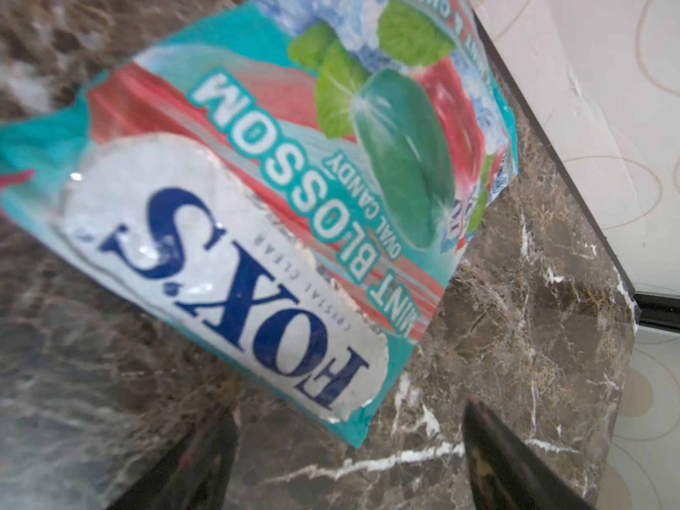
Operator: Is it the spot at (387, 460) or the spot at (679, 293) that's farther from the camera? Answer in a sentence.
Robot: The farther one is the spot at (679, 293).
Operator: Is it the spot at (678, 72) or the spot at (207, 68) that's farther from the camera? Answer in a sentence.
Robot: The farther one is the spot at (678, 72).
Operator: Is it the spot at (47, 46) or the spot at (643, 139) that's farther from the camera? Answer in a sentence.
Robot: The farther one is the spot at (643, 139).
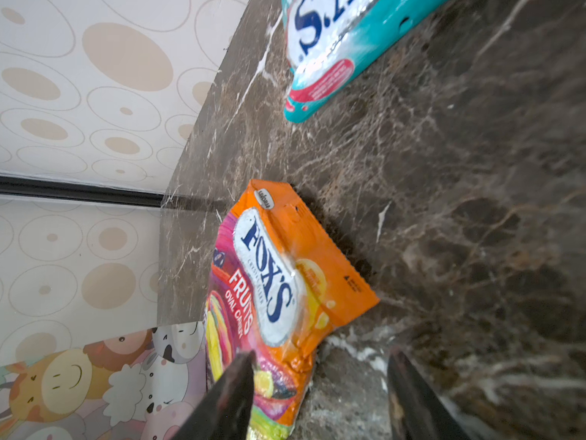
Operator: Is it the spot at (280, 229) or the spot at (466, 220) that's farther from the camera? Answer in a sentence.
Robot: The farther one is the spot at (280, 229).
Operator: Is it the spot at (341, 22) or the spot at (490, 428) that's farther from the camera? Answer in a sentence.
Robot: The farther one is the spot at (341, 22).
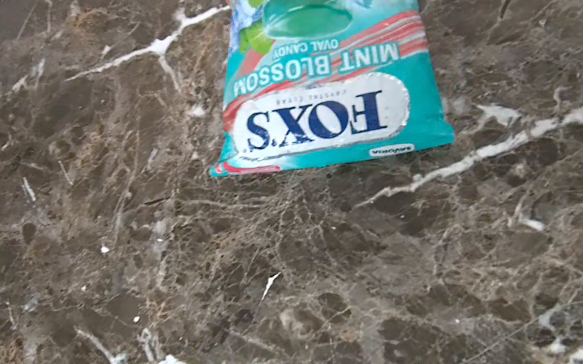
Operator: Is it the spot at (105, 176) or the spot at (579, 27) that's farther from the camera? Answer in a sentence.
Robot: The farther one is the spot at (105, 176).
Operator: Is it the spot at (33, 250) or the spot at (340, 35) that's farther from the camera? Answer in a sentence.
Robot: The farther one is the spot at (33, 250).
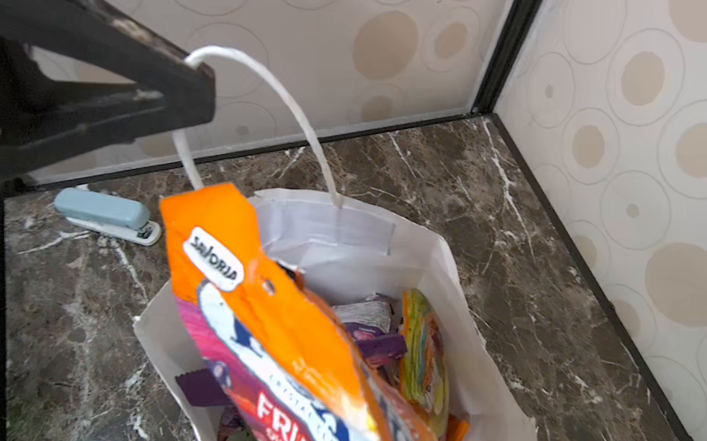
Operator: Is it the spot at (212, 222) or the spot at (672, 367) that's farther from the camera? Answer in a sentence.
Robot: The farther one is the spot at (672, 367).
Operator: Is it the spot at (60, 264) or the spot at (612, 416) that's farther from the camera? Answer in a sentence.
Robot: The farther one is the spot at (60, 264).
